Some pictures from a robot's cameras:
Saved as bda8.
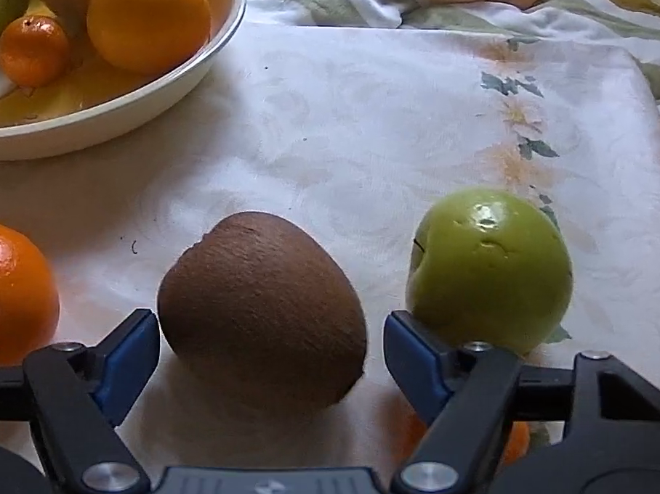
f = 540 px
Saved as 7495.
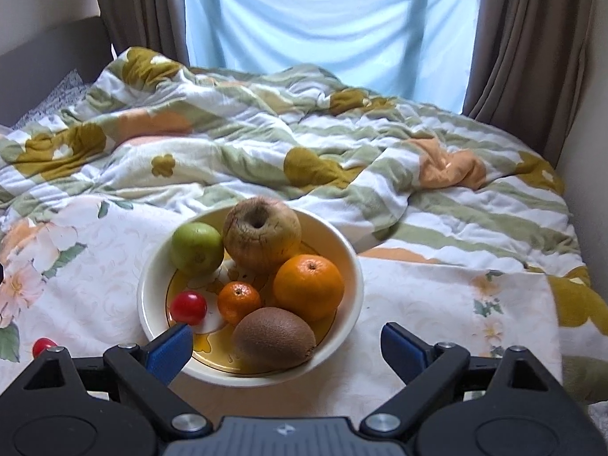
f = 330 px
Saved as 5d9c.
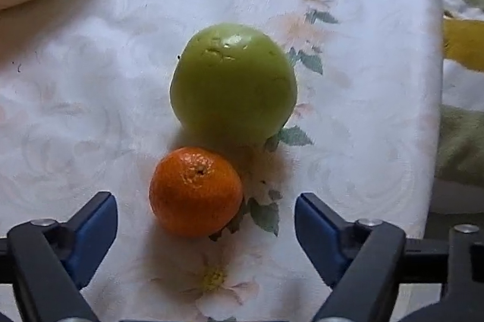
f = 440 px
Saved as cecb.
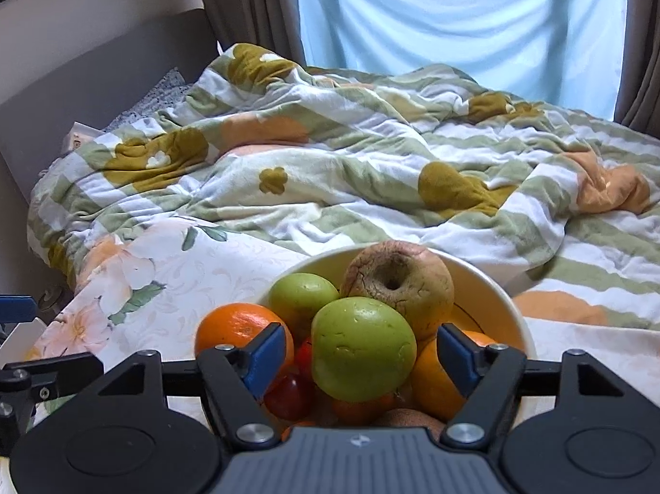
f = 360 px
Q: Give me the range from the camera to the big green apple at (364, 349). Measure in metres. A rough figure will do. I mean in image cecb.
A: Depth: 0.16 m.
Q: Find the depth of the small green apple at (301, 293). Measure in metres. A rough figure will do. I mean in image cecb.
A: Around 0.22 m.
